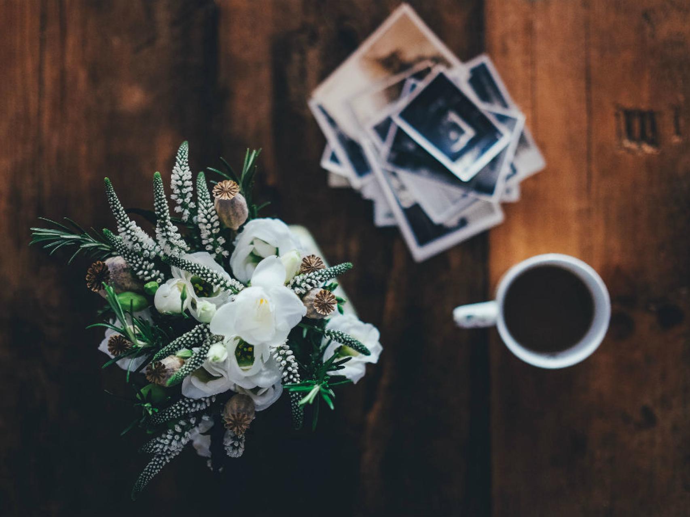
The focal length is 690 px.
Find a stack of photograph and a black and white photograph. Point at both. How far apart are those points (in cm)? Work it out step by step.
Stack of photograph: at (423, 134), depth: about 59.4 cm
Black and white photograph: at (421, 223), depth: about 59.8 cm
Offset in the image plane: about 7.6 cm
Depth offset = 59.8 - 59.4 = 0.4 cm
Distance = sqrt(offset in the image plane^2 + depth offset^2) = sqrt(7.6^2 + 0.4^2) = 7.6 cm
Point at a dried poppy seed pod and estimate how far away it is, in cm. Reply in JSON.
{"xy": [229, 204], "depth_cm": 42.1}
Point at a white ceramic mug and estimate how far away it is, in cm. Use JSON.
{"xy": [528, 355], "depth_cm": 54.3}
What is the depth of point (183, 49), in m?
0.591
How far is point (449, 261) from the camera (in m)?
0.599
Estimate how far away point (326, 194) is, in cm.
59.9
